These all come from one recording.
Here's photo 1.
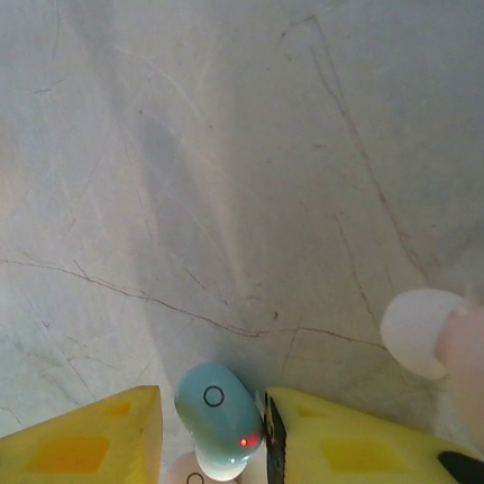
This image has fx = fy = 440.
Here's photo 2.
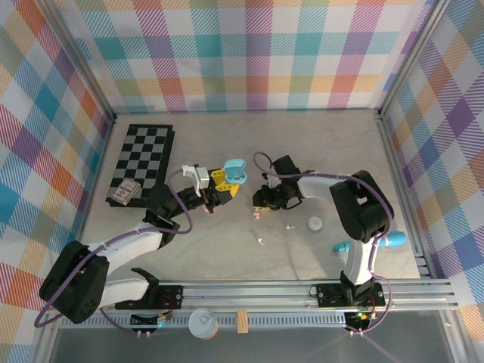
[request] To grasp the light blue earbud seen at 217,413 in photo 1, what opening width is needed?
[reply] 1.5 centimeters
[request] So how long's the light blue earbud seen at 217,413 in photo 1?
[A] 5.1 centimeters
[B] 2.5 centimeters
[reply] B
